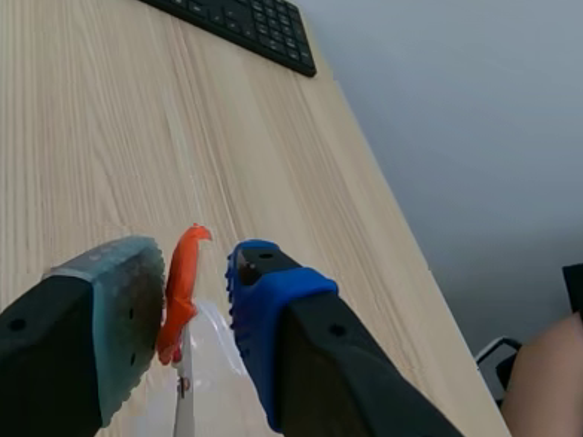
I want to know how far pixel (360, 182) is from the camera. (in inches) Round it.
The camera is 22 inches from pixel (360, 182).
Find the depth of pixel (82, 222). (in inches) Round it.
About 13 inches.
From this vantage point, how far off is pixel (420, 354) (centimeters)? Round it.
I'd say 45 centimeters.
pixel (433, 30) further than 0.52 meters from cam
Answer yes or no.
Yes.
